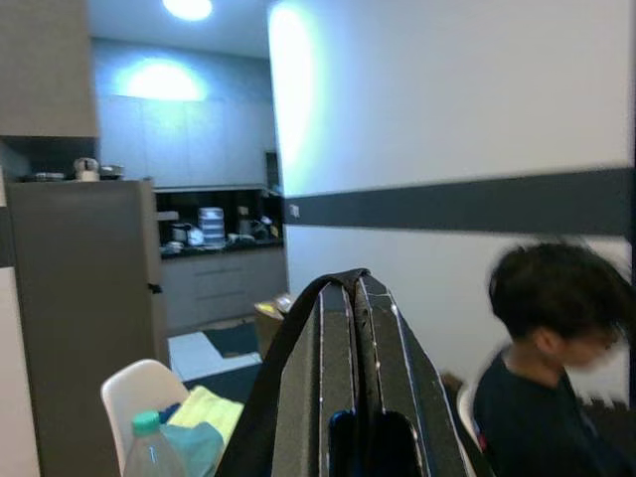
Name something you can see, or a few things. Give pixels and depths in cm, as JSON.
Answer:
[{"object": "person", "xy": [546, 378], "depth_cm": 70.5}]

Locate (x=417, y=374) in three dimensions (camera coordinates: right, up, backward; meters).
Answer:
(0.018, -0.025, -0.071)

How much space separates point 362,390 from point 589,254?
26.70 inches

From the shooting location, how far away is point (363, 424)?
67 millimetres

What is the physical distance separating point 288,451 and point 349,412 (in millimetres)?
11

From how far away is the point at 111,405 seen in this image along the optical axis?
974 millimetres

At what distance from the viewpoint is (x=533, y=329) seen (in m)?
0.655

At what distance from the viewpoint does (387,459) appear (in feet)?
0.214

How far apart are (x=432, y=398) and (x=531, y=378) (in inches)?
31.04

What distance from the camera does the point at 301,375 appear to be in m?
0.071

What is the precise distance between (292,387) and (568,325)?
0.672 meters

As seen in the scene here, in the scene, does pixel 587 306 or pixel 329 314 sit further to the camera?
pixel 587 306

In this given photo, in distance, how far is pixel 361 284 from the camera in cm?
9.8

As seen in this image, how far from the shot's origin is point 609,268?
59.5 centimetres

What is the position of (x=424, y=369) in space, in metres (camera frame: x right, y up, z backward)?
(0.019, -0.024, -0.072)

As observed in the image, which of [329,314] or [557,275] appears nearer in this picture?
[329,314]

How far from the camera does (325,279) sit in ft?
0.362
